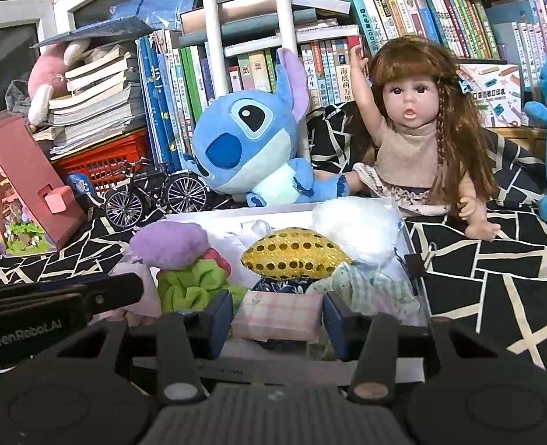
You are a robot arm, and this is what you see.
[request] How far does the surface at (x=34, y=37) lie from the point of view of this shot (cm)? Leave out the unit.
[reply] 59.0
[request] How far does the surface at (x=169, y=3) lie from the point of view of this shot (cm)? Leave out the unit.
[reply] 55.8
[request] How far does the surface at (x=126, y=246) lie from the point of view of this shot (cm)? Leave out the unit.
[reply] 43.8
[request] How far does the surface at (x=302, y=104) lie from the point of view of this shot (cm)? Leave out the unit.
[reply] 39.5
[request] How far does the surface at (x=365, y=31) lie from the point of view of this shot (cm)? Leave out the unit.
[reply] 40.6
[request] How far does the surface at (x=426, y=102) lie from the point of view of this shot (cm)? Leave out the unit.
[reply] 31.3
